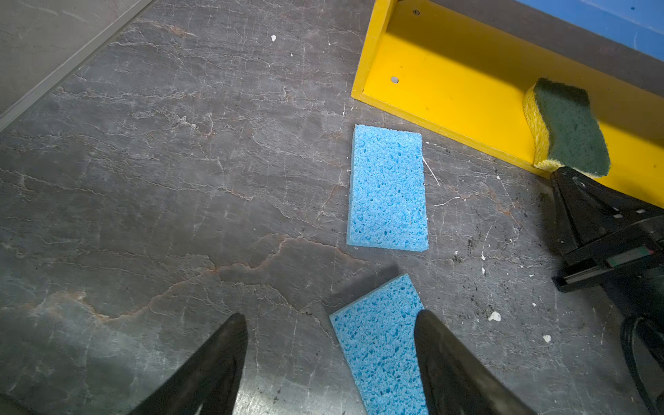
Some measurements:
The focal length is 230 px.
Based on this wrist cam shot, is the green sponge near [563, 126] left of where the TCP is now? Return a boolean. -> false
Would a 33 cm advance of the TCP along its approach vector fall short of the light blue sponge near [386, 203]? Return a boolean. -> false
In this wrist-cam shot, is the light blue sponge near [386, 203] right of the fingers? Return a boolean. -> true
Determine the axial distance between the fingertips and the green sponge near [563, 126]. (in cm) No need to be exact. Tell me briefly. -> 20 cm ahead.
